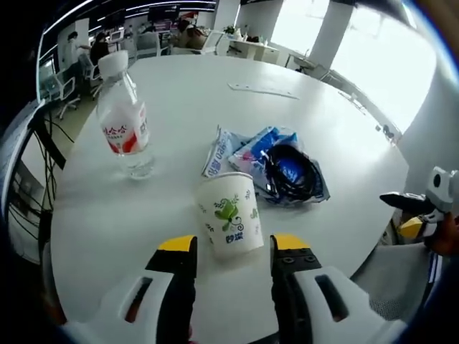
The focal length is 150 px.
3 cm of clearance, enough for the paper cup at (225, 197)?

no

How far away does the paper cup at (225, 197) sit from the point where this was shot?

about 14.4 cm

